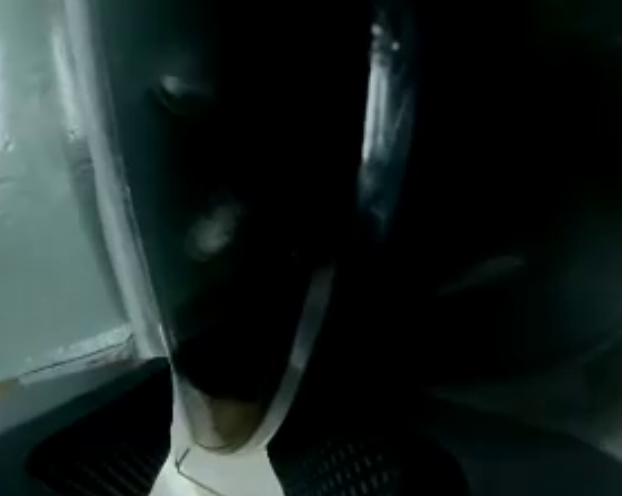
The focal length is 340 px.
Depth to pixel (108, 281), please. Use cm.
56.4

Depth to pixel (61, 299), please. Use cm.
50.9

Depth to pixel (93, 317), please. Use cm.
53.9

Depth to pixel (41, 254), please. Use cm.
49.4

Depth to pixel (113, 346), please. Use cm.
55.4

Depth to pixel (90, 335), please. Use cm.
53.3

